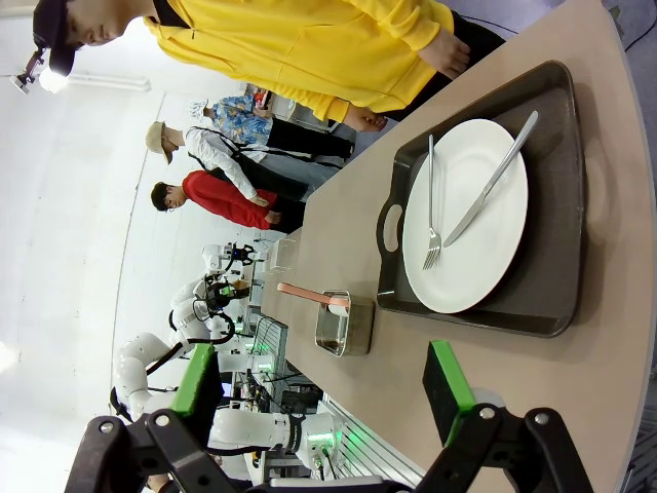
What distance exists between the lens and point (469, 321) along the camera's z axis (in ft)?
1.37

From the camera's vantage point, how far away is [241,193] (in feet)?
7.14

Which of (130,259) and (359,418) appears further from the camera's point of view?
(130,259)

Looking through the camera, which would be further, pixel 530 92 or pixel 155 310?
pixel 155 310

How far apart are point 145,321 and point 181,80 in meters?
2.91

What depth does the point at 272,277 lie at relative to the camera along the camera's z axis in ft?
8.98

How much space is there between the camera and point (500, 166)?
1.262 ft

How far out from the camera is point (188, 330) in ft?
4.26

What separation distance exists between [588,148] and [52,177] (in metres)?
4.81

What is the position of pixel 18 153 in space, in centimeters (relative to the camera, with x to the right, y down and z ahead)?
(-378.3, -120.7, 327.4)

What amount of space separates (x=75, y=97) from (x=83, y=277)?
2205 millimetres

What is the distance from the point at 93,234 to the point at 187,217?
115.2 centimetres

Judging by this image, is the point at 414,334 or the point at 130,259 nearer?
the point at 414,334

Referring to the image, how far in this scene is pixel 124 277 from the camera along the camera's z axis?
382.2 centimetres

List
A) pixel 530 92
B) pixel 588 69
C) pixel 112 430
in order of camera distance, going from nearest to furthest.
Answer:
pixel 112 430, pixel 588 69, pixel 530 92

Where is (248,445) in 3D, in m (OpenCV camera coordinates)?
(-0.242, 0.574, 0.995)

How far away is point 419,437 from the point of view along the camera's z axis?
0.48m

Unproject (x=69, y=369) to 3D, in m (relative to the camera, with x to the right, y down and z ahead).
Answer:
(-3.149, 1.405, 3.573)

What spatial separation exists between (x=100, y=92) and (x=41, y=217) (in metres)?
1.64

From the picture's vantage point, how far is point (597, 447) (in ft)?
0.76

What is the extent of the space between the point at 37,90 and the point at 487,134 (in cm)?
516.2

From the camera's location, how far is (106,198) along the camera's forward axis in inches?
146.53

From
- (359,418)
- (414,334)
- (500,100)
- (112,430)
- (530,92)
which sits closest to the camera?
(112,430)
